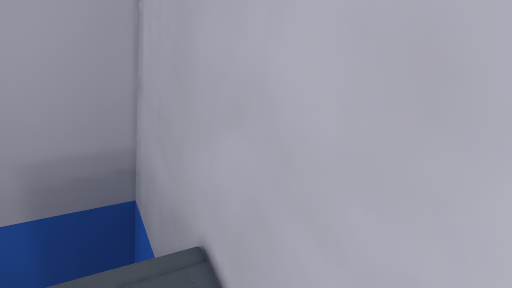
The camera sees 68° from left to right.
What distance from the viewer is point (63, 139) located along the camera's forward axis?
116.8 cm

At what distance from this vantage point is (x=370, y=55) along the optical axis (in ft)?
1.091

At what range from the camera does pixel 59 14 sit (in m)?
0.949

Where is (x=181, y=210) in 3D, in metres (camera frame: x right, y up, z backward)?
(-0.180, -0.161, -0.924)

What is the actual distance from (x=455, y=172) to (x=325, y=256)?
19.8cm

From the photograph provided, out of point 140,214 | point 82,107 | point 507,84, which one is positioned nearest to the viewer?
point 507,84

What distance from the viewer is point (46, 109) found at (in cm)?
108.5

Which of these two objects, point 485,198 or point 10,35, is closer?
point 485,198

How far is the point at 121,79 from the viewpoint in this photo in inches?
44.54

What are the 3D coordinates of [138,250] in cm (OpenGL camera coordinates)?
(-48.2, -43.6, -156.7)

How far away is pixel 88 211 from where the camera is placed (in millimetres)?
1395

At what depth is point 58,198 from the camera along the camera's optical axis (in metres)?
1.297

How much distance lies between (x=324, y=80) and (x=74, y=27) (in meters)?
0.833

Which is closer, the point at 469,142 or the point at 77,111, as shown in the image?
the point at 469,142

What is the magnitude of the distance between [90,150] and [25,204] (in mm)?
283

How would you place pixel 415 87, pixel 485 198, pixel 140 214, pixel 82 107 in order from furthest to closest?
pixel 140 214 > pixel 82 107 > pixel 415 87 > pixel 485 198

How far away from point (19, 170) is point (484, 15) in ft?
4.185

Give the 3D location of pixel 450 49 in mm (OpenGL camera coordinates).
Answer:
(136, 66, -267)

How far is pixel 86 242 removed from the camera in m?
1.489

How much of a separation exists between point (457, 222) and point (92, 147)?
3.831ft

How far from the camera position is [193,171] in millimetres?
803

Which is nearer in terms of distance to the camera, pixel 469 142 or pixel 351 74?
pixel 469 142

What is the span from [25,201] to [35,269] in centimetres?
37.0
